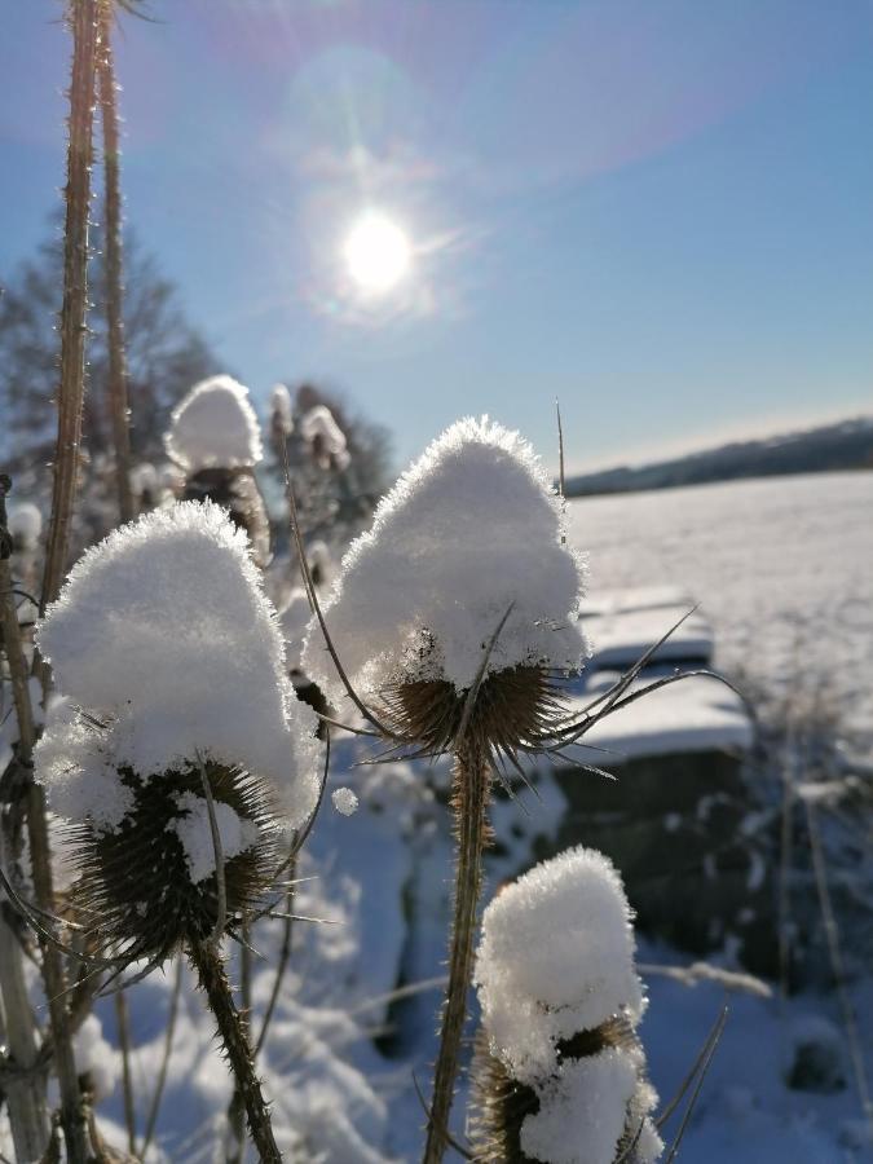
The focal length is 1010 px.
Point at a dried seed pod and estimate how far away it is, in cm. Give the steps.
Position in the image: (175, 859)
Opposite edges: (84, 916), (268, 797)
Apparent size = √((268 - 84)² + (916 - 797)²) = 219 px
Actual size ≈ 4.3 cm
Distance from the camera = focal length × actual size / apparent size = 1010 × 4.3 / 219 = 19.8 cm
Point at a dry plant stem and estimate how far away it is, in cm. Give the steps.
Position in the image: (64, 516)
Opposite edges: (73, 1159), (82, 0)
Apparent size = √((82 - 73)² + (1159 - 0)²) = 1159 px
Actual size ≈ 28.1 cm
Distance from the camera = focal length × actual size / apparent size = 1010 × 28.1 / 1159 = 24.5 cm
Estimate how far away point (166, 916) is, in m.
0.194
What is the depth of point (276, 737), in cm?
19.1
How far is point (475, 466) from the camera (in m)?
0.211
